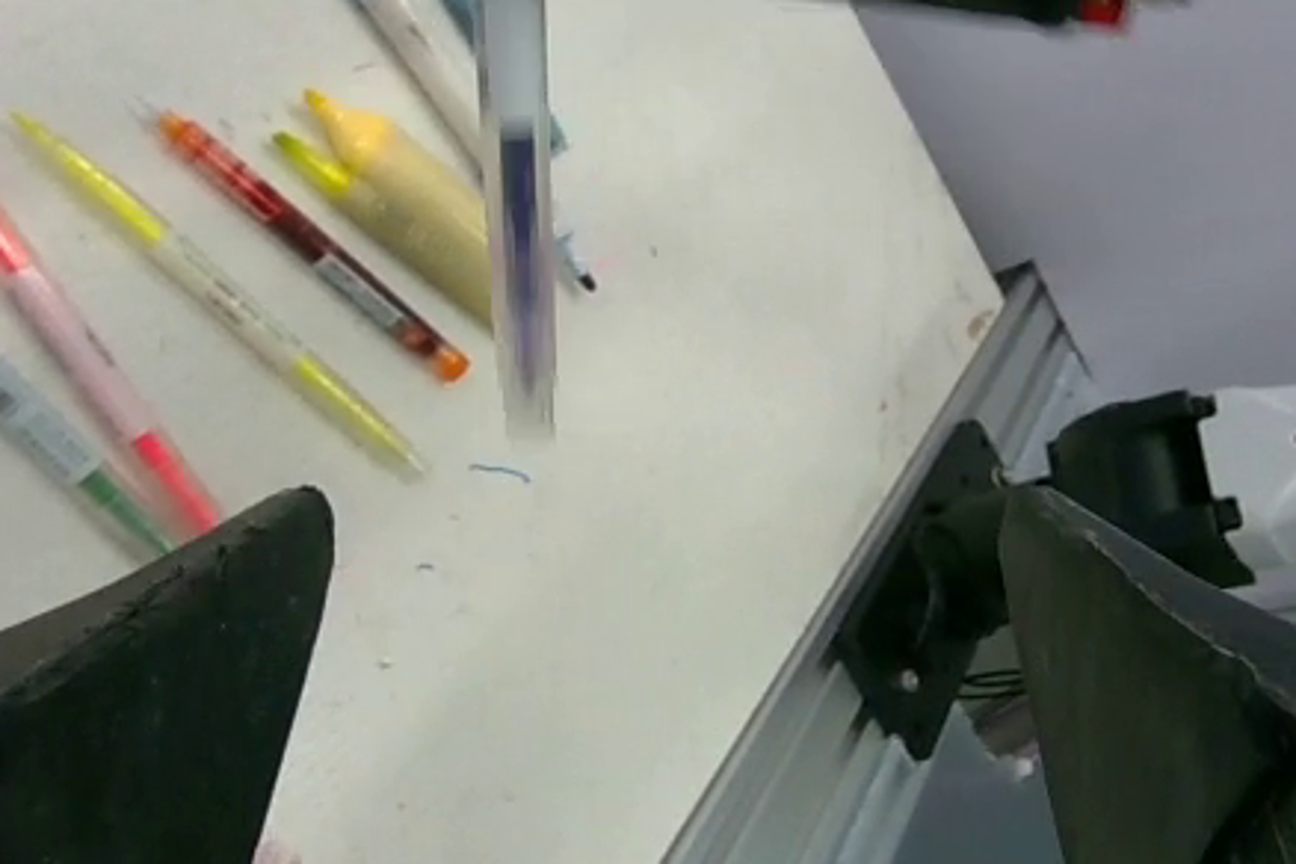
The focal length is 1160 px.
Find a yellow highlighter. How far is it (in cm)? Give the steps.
Location: (173, 252)
Edge pixels: (17, 113), (411, 467)
Span in the image = √((411 - 17)² + (467 - 113)²) = 530 px
Actual span ≈ 14.0 cm
Depth = focal length × actual span / span in the image = 1160 × 14.0 / 530 = 30.6 cm
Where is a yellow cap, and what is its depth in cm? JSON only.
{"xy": [329, 179], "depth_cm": 35.4}
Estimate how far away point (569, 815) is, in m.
0.354
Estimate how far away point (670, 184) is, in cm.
50.5
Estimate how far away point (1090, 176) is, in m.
0.760
